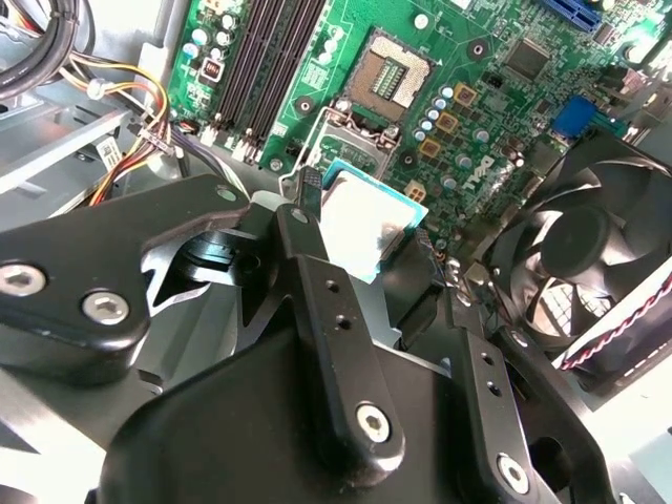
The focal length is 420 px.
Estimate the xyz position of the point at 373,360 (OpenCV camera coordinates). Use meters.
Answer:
(0.007, 0.020, 0.075)

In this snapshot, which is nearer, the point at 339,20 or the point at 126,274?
the point at 126,274

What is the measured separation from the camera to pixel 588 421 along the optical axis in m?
0.097

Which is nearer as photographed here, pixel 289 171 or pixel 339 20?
pixel 339 20

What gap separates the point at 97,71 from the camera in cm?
24.0

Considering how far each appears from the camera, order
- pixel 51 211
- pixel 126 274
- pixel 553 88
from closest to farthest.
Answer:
pixel 126 274
pixel 51 211
pixel 553 88

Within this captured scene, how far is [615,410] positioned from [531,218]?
10.7 cm

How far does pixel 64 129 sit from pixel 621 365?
27.5 centimetres

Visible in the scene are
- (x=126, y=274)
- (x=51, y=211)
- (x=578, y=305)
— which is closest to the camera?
(x=126, y=274)

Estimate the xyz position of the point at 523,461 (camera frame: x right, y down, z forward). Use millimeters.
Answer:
(33, 37, 72)

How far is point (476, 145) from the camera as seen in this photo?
267mm

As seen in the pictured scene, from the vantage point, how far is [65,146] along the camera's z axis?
190mm

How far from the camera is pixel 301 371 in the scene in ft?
0.240

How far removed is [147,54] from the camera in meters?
0.248

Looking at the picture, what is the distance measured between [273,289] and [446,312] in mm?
49

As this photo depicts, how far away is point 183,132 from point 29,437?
0.759ft

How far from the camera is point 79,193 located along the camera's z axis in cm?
24.6

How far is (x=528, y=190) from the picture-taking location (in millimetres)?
278

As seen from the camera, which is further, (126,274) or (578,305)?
(578,305)

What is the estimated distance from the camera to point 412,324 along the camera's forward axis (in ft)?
0.425

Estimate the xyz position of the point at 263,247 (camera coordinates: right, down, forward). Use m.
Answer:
(-0.019, -0.001, 0.110)

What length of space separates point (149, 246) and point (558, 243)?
0.612 feet

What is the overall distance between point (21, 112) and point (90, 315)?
19.8 centimetres
